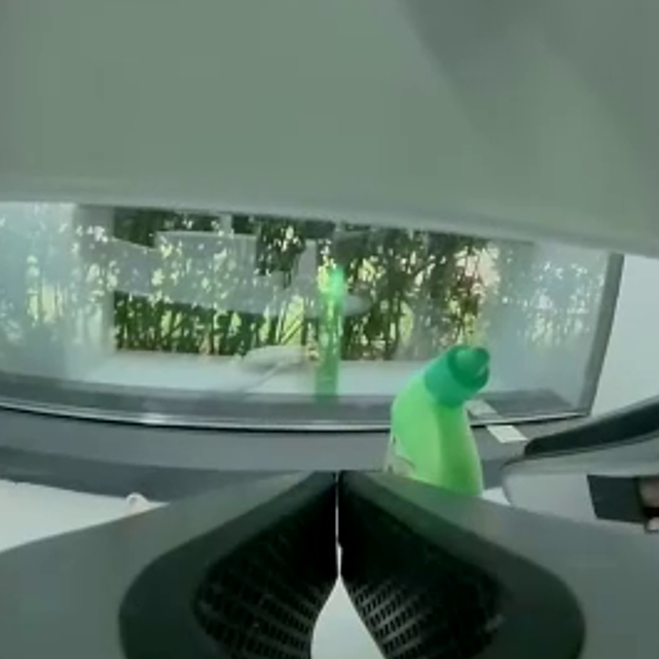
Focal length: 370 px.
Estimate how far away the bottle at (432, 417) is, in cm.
23.5
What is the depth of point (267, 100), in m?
0.22
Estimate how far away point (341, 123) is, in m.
0.23
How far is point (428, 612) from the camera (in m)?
0.07
